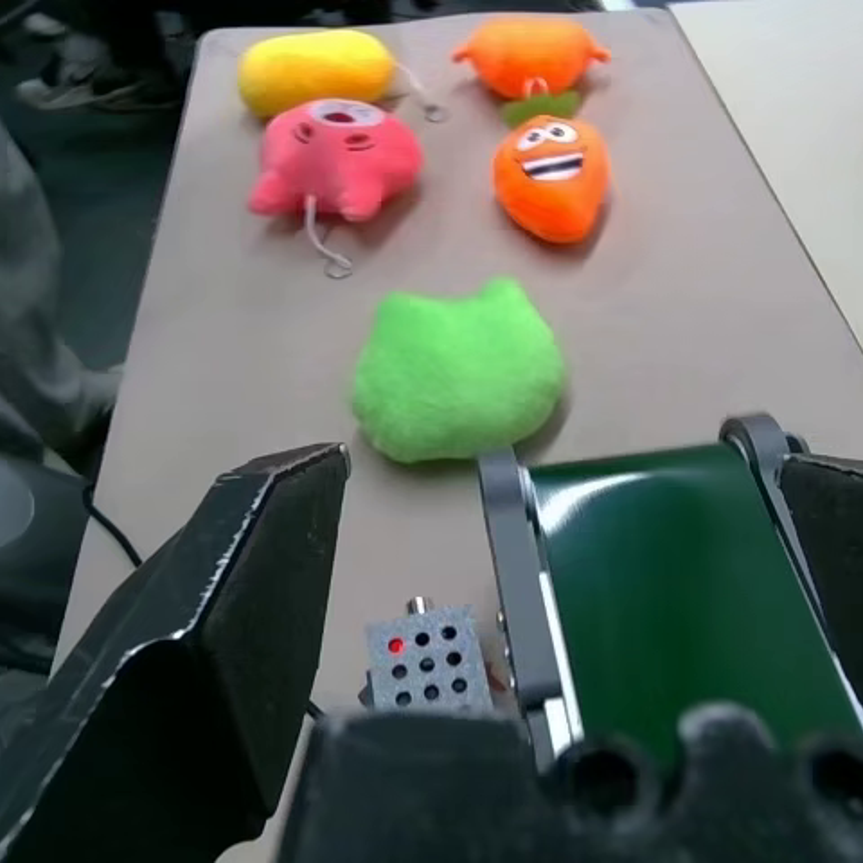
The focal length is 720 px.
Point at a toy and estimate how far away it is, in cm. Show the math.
Position in the image: (315, 74)
Edge pixels: (237, 84), (393, 56)
Apparent size = sqrt((393 - 237)^2 + (84 - 56)^2) = 158 px
Physical size ≈ 10.7 cm
Depth = focal length * physical size / apparent size = 720 * 10.7 / 158 = 48.8 cm
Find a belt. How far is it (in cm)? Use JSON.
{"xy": [669, 594], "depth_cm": 22.6}
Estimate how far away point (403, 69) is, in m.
0.53
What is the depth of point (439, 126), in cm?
49.1
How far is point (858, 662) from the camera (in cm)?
8.5
